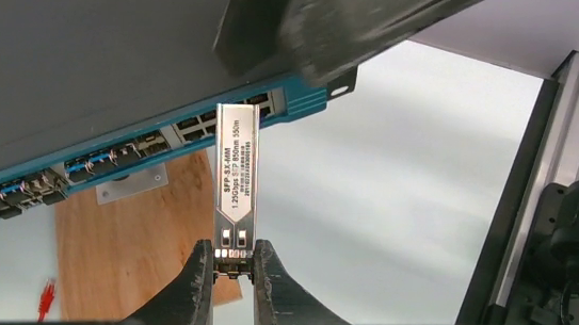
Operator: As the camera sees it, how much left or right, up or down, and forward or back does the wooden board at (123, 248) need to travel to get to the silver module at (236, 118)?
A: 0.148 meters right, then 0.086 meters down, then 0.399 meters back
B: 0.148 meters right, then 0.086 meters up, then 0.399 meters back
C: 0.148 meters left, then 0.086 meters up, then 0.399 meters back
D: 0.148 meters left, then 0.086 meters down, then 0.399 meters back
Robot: B
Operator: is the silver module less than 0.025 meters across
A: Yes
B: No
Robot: A
